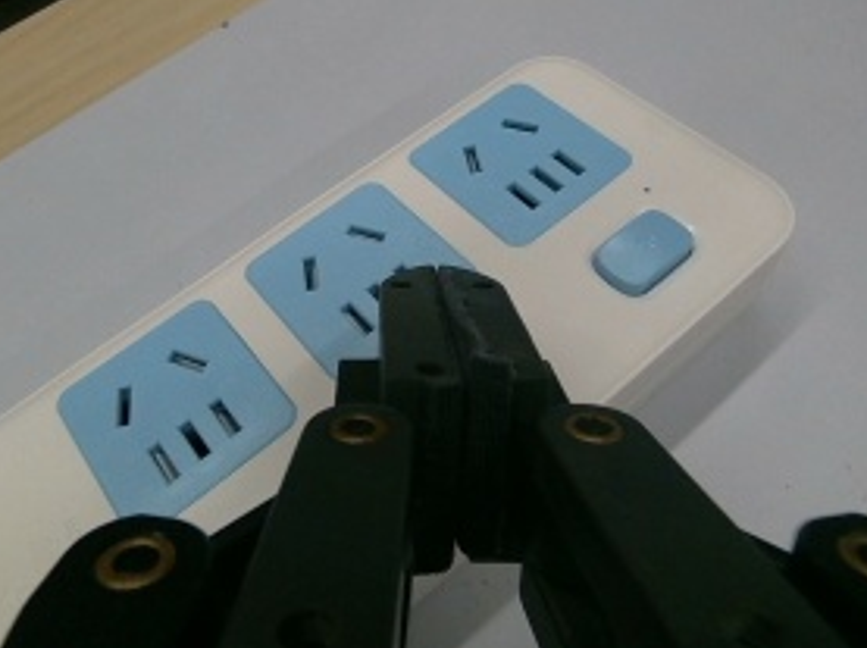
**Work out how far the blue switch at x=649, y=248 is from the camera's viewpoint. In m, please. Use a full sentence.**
The blue switch at x=649, y=248 appears at a camera distance of 0.125 meters.

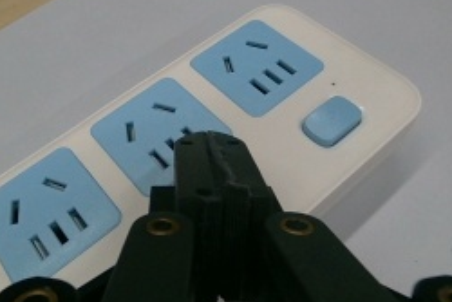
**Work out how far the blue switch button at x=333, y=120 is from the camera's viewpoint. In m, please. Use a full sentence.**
The blue switch button at x=333, y=120 appears at a camera distance of 0.120 meters.

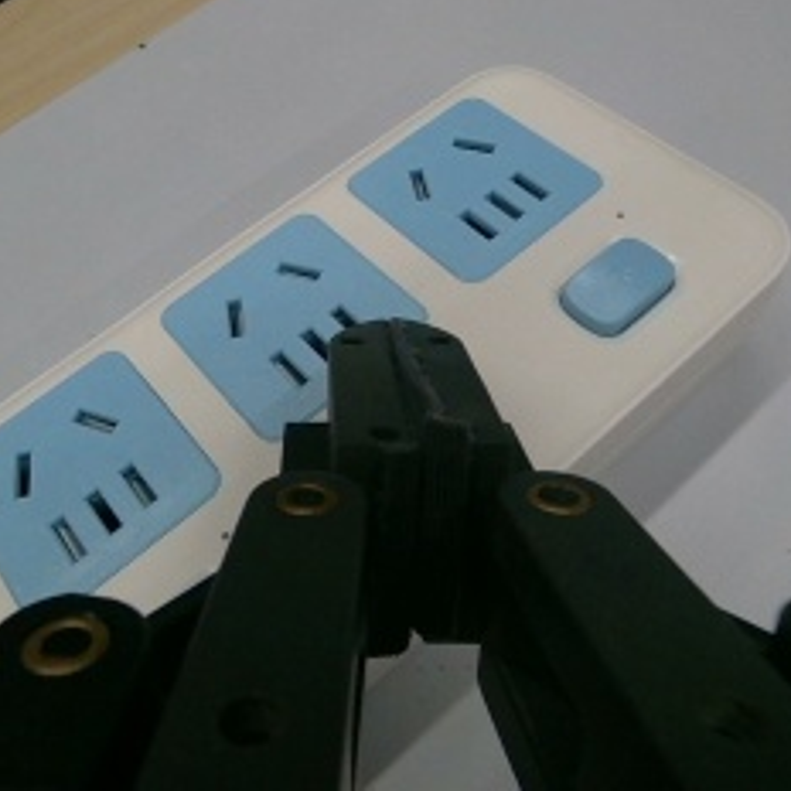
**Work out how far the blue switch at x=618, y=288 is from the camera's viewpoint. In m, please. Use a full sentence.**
The blue switch at x=618, y=288 appears at a camera distance of 0.117 meters.

